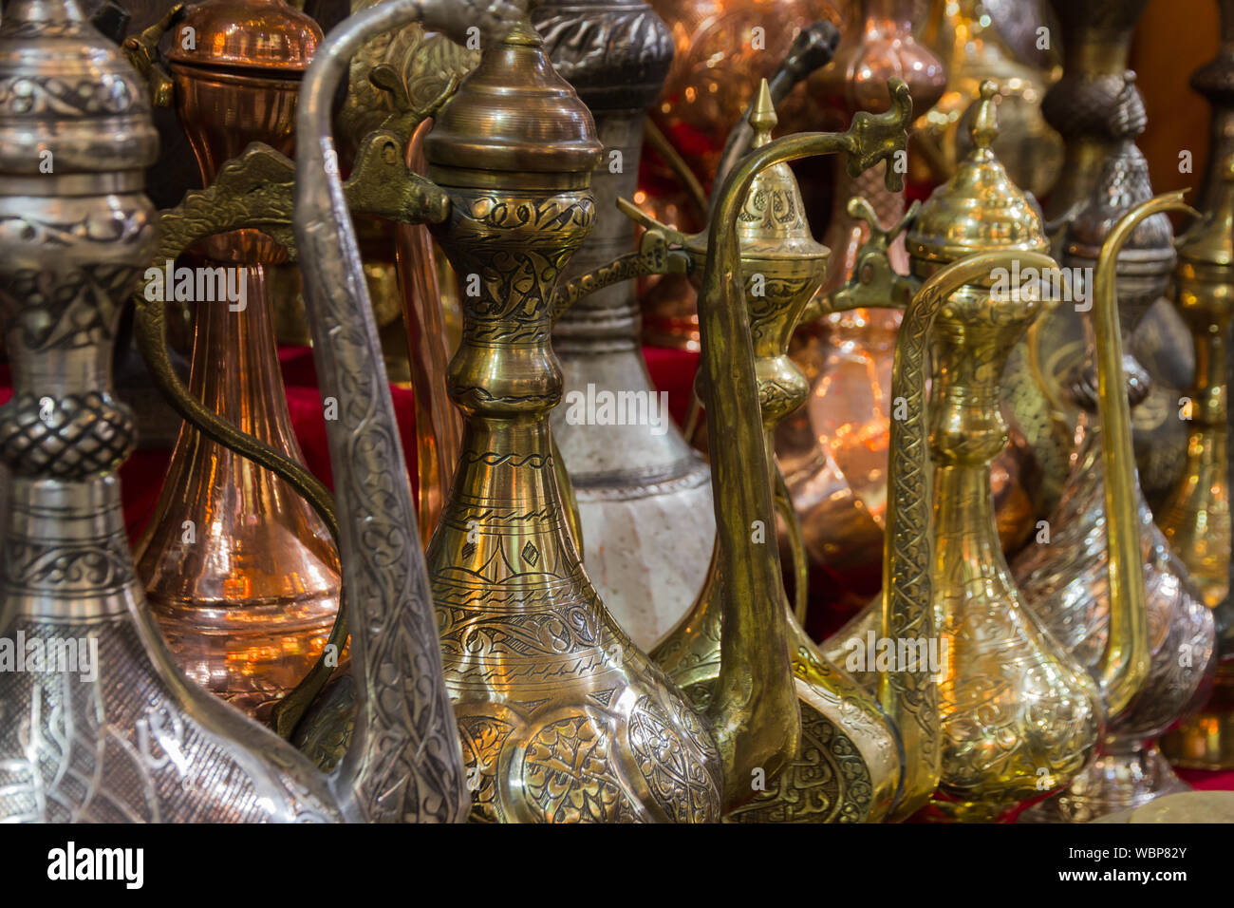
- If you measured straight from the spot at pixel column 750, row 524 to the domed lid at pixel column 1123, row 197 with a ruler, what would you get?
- 384 mm
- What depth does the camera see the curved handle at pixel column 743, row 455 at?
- 797 mm
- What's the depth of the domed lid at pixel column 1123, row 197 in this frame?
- 1103 mm
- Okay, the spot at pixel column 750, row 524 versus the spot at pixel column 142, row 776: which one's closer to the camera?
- The spot at pixel column 142, row 776
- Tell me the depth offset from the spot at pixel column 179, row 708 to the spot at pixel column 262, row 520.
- 159 mm
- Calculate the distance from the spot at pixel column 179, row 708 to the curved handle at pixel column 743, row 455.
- 212 mm
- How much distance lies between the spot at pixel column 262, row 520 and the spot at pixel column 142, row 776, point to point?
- 183 mm
